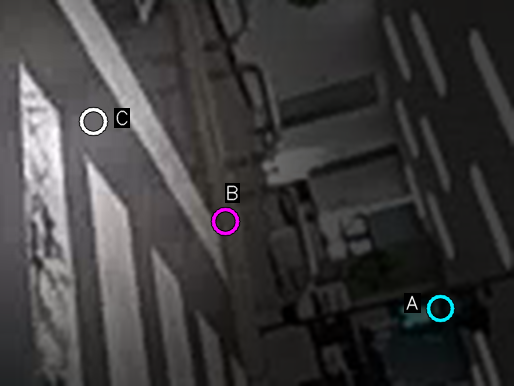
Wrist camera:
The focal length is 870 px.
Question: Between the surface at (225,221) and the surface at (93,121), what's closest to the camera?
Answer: surface at (93,121)

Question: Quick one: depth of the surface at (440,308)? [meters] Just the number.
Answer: 7.04

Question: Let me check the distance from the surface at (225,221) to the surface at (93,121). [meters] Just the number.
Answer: 3.25

